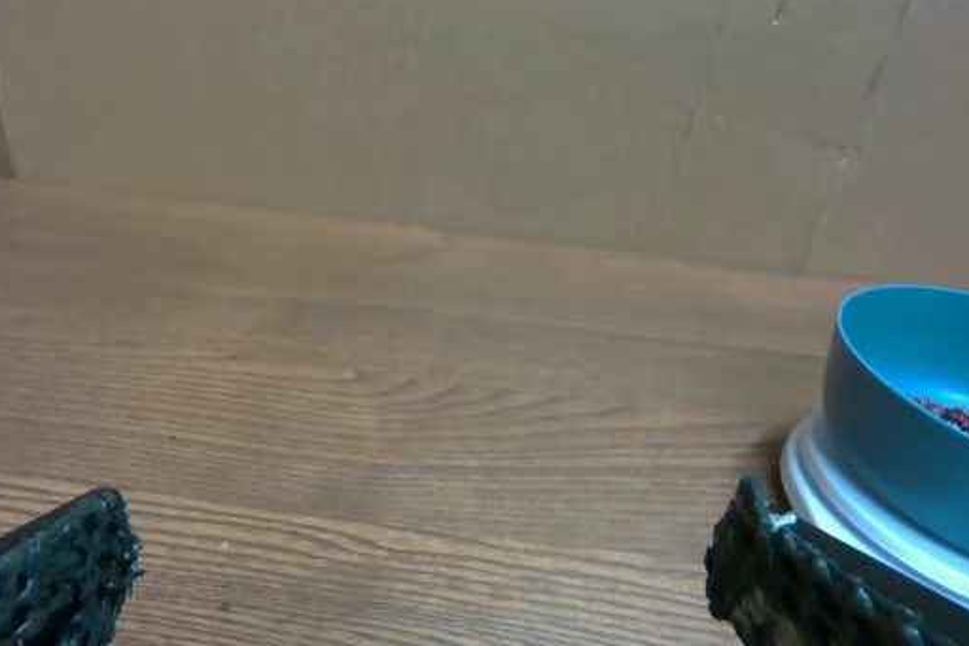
How far sideways must you move the gripper to be aligned with the bowl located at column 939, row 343?
right: 293 mm
How big is the sideways gap from the hand to the scale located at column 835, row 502, and which way?
right: 196 mm
Along the direction of approach, how far does the bowl lie ahead of the tips?
238 mm
How much approach distance remains between the fingertips and the scale?
155 mm
